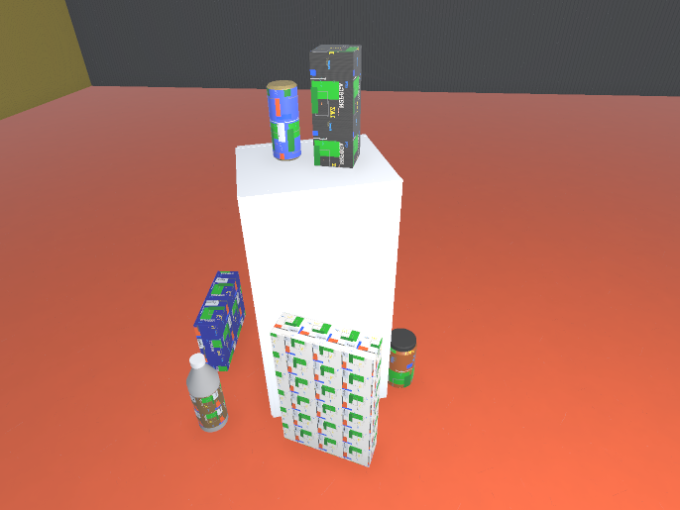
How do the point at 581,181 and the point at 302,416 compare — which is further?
the point at 581,181

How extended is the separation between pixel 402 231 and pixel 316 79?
102.6 cm

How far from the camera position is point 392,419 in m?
0.99

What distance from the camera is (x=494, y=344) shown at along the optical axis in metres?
1.18

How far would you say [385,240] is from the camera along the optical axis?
779mm

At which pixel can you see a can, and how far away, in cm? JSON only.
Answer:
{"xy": [283, 120], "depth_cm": 74.6}

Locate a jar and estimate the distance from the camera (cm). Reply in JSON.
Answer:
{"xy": [401, 357], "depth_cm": 99.1}

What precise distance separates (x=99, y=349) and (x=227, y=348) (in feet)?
1.25

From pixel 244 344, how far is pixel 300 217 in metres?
0.59

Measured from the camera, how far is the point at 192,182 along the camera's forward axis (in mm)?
2045

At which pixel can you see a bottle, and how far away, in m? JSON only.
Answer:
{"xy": [206, 394], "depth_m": 0.892}

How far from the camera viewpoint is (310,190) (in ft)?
2.27

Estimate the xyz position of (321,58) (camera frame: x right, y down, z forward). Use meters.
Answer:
(-0.029, -0.308, 0.667)

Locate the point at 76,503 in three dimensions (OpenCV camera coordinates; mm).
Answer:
(-513, 484, 834)

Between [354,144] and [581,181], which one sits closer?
[354,144]

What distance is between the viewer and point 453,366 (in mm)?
1112

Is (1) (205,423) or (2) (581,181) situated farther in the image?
(2) (581,181)

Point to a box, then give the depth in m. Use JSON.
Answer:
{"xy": [336, 104], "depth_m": 0.702}

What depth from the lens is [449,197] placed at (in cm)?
188.0

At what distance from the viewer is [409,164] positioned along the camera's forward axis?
2.18 meters

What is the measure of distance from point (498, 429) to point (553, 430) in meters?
0.12
